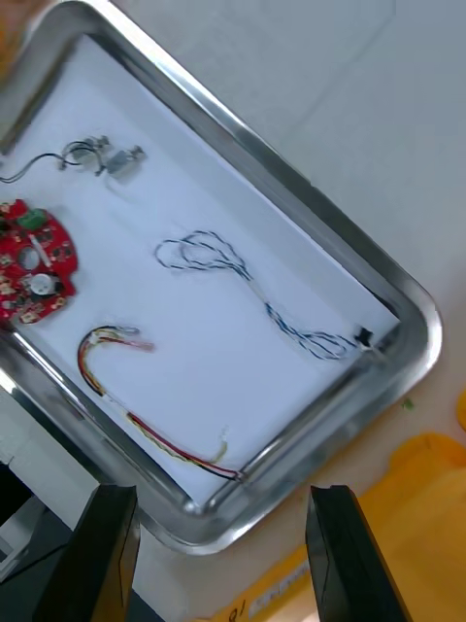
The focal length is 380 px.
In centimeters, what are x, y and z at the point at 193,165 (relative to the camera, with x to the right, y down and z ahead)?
(-2.2, -10.3, 27.2)

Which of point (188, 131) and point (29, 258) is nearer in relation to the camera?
point (188, 131)

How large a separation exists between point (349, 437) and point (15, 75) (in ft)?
1.095

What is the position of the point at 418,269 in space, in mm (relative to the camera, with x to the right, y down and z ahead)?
(132, -28, 259)

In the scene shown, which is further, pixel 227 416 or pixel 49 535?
pixel 49 535

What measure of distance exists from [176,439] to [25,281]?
17.1cm

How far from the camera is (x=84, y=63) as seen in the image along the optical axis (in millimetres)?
274

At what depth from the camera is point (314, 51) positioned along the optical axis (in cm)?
25.1

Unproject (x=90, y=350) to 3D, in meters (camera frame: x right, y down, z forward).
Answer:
(-0.107, 0.032, 0.305)

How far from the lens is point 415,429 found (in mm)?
274

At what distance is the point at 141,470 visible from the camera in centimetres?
30.2

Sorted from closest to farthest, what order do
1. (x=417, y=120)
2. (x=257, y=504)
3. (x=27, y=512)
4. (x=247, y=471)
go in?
(x=417, y=120)
(x=257, y=504)
(x=247, y=471)
(x=27, y=512)

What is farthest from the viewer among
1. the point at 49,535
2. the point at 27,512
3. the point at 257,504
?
the point at 49,535

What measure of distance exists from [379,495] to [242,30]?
0.333 m

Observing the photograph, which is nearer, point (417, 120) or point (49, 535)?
point (417, 120)

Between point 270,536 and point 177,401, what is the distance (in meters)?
0.133

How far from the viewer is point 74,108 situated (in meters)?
0.280

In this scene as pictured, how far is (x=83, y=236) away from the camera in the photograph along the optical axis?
293 mm

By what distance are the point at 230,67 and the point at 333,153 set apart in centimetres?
9.2

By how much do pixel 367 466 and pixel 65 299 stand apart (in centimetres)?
26.3

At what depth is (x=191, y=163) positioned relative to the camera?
0.892 feet

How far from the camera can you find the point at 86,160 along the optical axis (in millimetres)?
284

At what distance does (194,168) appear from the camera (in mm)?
272
